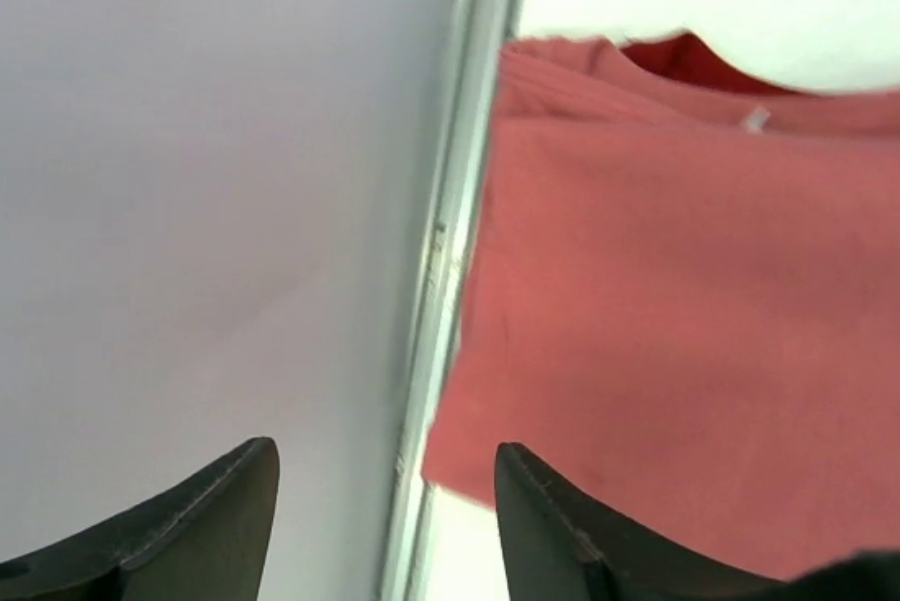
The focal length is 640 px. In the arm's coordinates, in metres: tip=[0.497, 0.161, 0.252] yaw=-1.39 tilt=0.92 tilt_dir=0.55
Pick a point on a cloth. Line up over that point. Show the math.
Cloth: at (701, 295)
Where the gripper would land: (554, 399)
Offset right in the image ~ 0.063 m
Offset up in the image ~ 0.046 m
Image right, in the arm's axes = (cos(yaw), sin(yaw)) = (cos(-1.39), sin(-1.39)) = (0.180, -0.984)
Image up, in the arm's axes = (-sin(yaw), cos(yaw)) = (0.984, 0.180)
Move = offset right * image right + offset up * image up = 0.063 * (0.180, -0.984) + 0.046 * (0.984, 0.180) = (0.057, -0.054) m
New position = tip + move = (0.497, 0.161) + (0.057, -0.054) = (0.554, 0.107) m
Length of the move = sqrt(0.057**2 + (-0.054)**2) = 0.079 m
Lined up before the move (within 0.02 m)? 0.079 >= 0.02, so no
